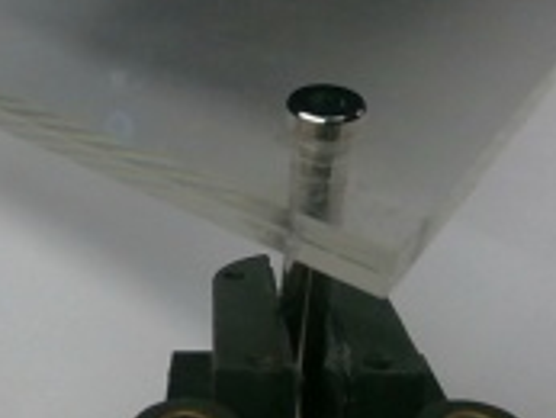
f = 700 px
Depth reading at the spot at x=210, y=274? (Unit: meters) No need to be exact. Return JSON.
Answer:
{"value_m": 0.17}
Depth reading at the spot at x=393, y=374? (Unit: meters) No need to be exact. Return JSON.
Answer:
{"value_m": 0.07}
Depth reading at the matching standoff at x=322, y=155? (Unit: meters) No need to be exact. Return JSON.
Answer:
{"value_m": 0.07}
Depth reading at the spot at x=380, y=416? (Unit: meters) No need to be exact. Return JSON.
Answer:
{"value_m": 0.07}
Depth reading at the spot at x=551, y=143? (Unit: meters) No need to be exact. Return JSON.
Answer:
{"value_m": 0.19}
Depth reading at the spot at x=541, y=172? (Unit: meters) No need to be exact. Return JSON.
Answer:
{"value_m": 0.18}
